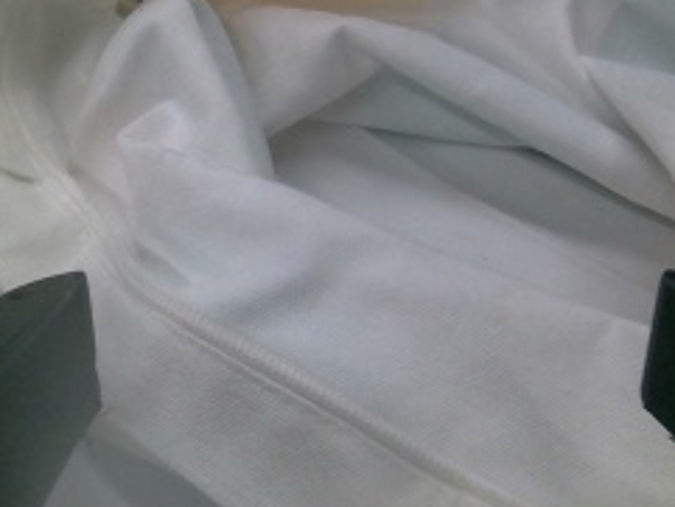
please estimate depth for the crumpled white tote bag at column 393, row 270 Answer: 13.3 cm
Length of the straight line joining the spot at pixel column 278, row 236 and the crumpled white tote bag at column 393, row 270? Answer: 2.7 cm
Is the spot at pixel column 278, row 236 nearer to the point the photo was taken from than the spot at pixel column 665, row 373? Yes or no? Answer: no
Please compare the spot at pixel column 4, row 452 and the spot at pixel column 550, row 186 and say which is nearer to the camera. Answer: the spot at pixel column 4, row 452
From where this photo was taken, how far away is the spot at pixel column 245, row 407? Answer: 12.0 cm
Is the spot at pixel column 74, row 480 nearer to the camera than the spot at pixel column 539, row 225, or the other way round? Answer: the spot at pixel column 74, row 480
